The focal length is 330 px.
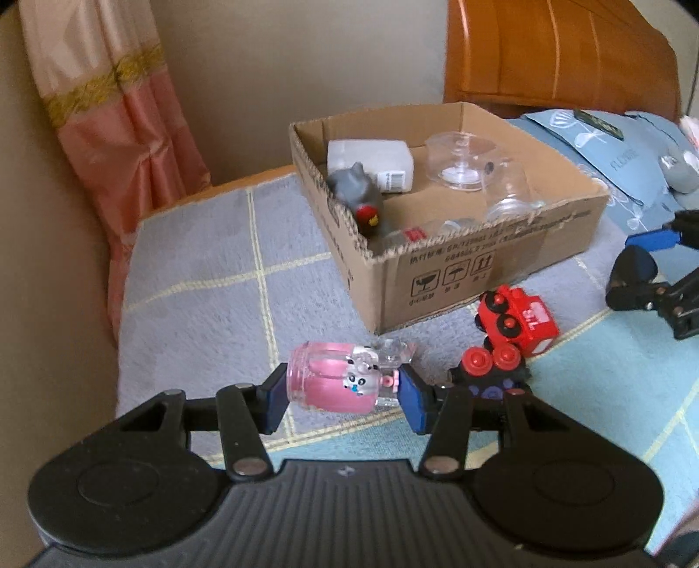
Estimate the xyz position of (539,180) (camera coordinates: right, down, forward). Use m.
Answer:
(0.216, -0.126, 0.302)

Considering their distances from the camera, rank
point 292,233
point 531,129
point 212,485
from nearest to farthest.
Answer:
point 212,485
point 292,233
point 531,129

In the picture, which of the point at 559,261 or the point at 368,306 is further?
the point at 559,261

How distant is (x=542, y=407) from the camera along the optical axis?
78mm

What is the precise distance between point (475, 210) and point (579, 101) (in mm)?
987

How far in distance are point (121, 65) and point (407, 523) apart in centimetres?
58.0

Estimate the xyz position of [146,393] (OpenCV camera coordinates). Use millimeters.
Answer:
(-147, 74, 199)

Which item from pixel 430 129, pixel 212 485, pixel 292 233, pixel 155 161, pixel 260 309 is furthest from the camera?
pixel 155 161

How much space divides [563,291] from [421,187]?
0.588 ft

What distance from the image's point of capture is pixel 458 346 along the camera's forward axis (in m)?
0.221

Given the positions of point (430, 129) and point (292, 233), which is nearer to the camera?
point (292, 233)

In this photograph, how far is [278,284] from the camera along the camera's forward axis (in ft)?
0.873

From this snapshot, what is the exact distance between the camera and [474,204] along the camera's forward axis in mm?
300

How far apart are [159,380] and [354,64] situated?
871 millimetres

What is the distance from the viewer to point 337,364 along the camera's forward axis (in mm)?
134

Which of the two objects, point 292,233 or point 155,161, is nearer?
point 292,233

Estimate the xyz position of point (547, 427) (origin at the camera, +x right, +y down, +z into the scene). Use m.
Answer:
(0.057, 0.038, 0.074)

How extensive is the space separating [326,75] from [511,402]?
89.7cm

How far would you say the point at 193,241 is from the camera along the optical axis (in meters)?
0.306

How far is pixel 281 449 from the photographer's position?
18.2cm

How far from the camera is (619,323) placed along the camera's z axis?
0.218 meters

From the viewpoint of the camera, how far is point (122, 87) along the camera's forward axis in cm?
33.6

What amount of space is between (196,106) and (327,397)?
84.2cm
